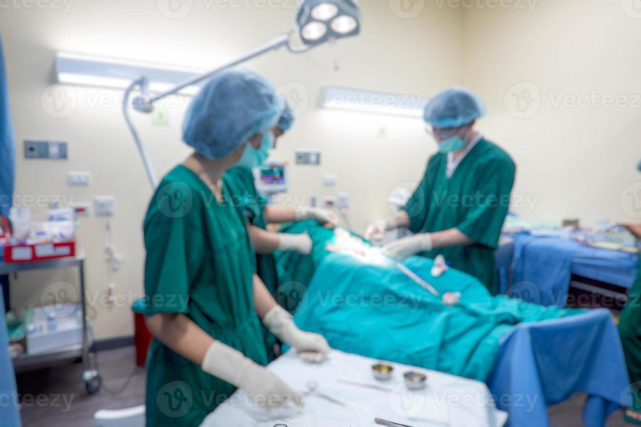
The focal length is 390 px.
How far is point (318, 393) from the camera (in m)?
1.055
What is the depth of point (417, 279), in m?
1.854
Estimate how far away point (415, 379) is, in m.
1.119
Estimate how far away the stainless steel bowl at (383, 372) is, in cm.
114.3
